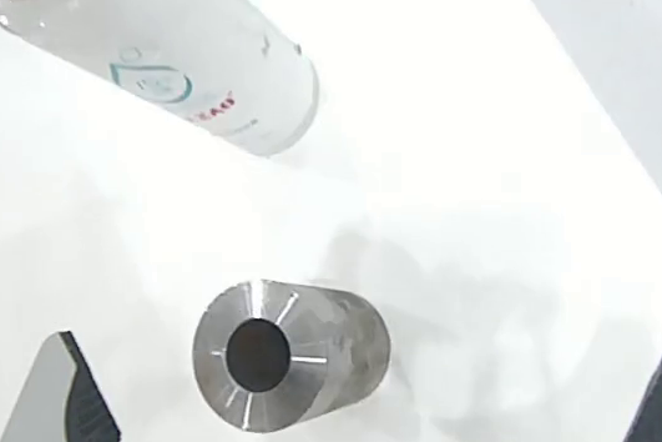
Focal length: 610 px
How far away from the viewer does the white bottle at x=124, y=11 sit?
Looks like 12.6 cm.
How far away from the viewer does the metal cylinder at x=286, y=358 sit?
Looks like 14.4 cm.
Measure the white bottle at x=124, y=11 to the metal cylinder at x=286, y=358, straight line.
Around 8.4 cm, point to point.
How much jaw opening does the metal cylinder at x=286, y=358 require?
Approximately 3.3 cm.
